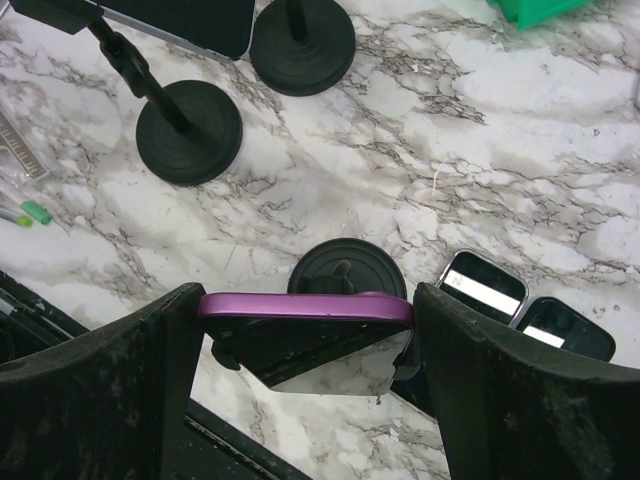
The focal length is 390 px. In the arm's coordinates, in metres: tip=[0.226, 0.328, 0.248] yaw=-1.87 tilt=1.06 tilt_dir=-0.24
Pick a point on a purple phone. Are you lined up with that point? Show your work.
Purple phone: at (305, 344)
Going straight down, the gripper lands at: (307, 294)
Error right in the image ≈ 0.001 m
Error up in the image ≈ -0.018 m
Image right, in the arm's axes = (cos(yaw), sin(yaw)) = (cos(-1.87), sin(-1.87)) = (-0.295, -0.956)
Image up, in the arm's axes = (-sin(yaw), cos(yaw)) = (0.956, -0.295)
Move = error right × image right + error up × image up = 0.001 × (-0.295, -0.956) + (-0.018) × (0.956, -0.295) = (-0.018, 0.004) m
Goal = tip + move = (0.226, 0.328) + (-0.018, 0.004) = (0.208, 0.332) m
Length of the move = √((-0.018)² + 0.004²) = 0.018 m
Lined up (within 0.02 m)? 0.018 < 0.02, so yes
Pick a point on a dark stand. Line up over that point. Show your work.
Dark stand: at (303, 47)
Going straight down, the gripper lands at: (307, 294)
Error right in the image ≈ -0.033 m
Error up in the image ≈ 0.259 m
Image right, in the arm's axes = (cos(yaw), sin(yaw)) = (cos(-1.87), sin(-1.87)) = (-0.295, -0.956)
Image up, in the arm's axes = (-sin(yaw), cos(yaw)) = (0.956, -0.295)
Move = error right × image right + error up × image up = -0.033 × (-0.295, -0.956) + 0.259 × (0.956, -0.295) = (0.257, -0.045) m
Goal = tip + move = (0.226, 0.328) + (0.257, -0.045) = (0.483, 0.283) m
Length of the move = √(0.257² + (-0.045)²) = 0.261 m
Lined up before moving (within 0.02 m)? 0.261 ≥ 0.02, so no
